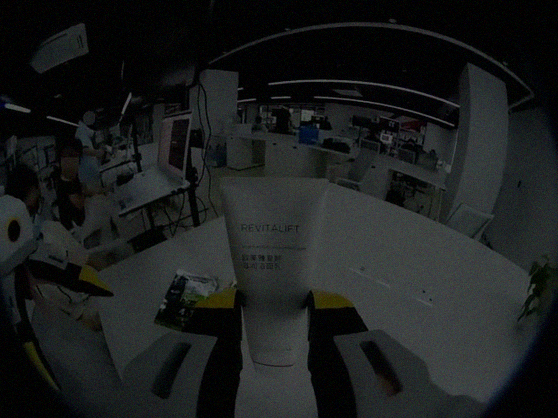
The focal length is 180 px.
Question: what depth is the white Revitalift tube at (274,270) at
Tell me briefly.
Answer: Maybe 10.0 centimeters.

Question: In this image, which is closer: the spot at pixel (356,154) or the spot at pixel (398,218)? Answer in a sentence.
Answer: The spot at pixel (398,218) is closer.

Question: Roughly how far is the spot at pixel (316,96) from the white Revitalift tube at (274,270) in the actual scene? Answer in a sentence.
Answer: They're about 621.5 centimeters apart.

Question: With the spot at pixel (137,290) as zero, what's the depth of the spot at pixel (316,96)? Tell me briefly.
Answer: Around 465.0 centimeters deeper.

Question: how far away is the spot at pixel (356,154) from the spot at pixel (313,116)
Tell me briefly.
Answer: Estimated: 365.1 centimeters.

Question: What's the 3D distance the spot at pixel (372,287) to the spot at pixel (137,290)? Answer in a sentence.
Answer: I get 57.5 centimeters.

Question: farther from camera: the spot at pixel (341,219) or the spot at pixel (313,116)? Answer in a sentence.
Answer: The spot at pixel (313,116) is further away.

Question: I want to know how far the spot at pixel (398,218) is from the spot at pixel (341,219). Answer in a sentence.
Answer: I get 30.5 centimeters.

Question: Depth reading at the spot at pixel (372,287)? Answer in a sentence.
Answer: It's about 38.1 centimeters away.

